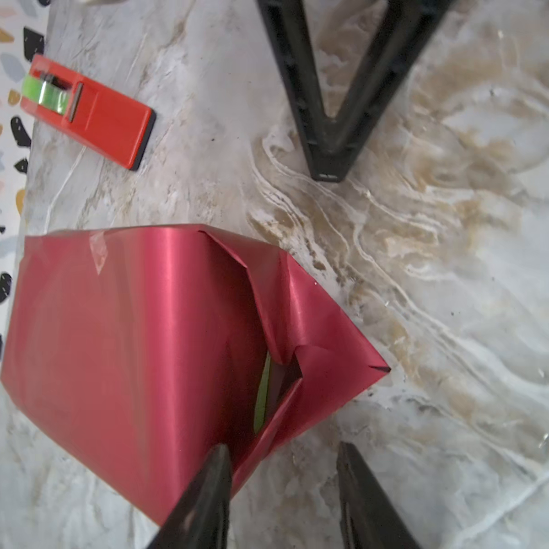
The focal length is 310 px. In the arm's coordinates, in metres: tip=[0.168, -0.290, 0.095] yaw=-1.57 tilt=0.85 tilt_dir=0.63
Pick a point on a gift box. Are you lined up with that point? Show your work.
Gift box: pixel (264, 397)
Spot straight below the gripper: (370, 417)
Error right in the image ≈ -0.063 m
Error up in the image ≈ 0.007 m
Image right, in the arm's axes = (cos(yaw), sin(yaw)) = (cos(-1.57), sin(-1.57)) = (0.001, -1.000)
Image up, in the arm's axes = (-sin(yaw), cos(yaw)) = (1.000, 0.001)
Move = error right × image right + error up × image up = -0.063 × (0.001, -1.000) + 0.007 × (1.000, 0.001) = (0.007, 0.063) m
Goal = tip + move = (0.168, -0.290) + (0.007, 0.063) = (0.175, -0.227) m
Length of the move = √(0.007² + 0.063²) = 0.063 m
Lined up (within 0.02 m)? 0.063 ≥ 0.02, so no
